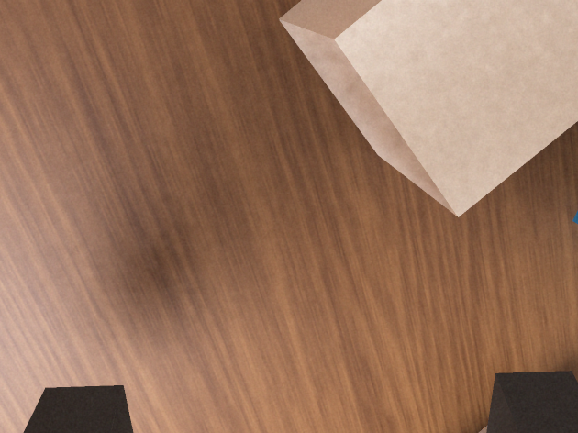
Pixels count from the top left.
**Question:** How should I move, left or right, to get my gripper in line with the block at pixel (475, 76)?
**Answer:** right

**Question:** Calculate the tool-frame translation, excluding approach, that aligns the gripper with the spot at pixel (127, 44). (in millimeters)
**Answer:** 31 mm to the left / 56 mm up

**Question:** Estimate the left/right move needed to align the gripper with the spot at pixel (73, 228). (in millimeters)
**Answer:** 44 mm to the left

**Question:** Estimate how much forward motion is left before the fingertips draw level with the block at pixel (475, 76). (in millimeters)
**Answer:** about 7 mm

**Question:** Looking down the gripper's axis, how far ahead of the tips is the spot at pixel (73, 228) in millimeters?
**Answer:** about 25 mm

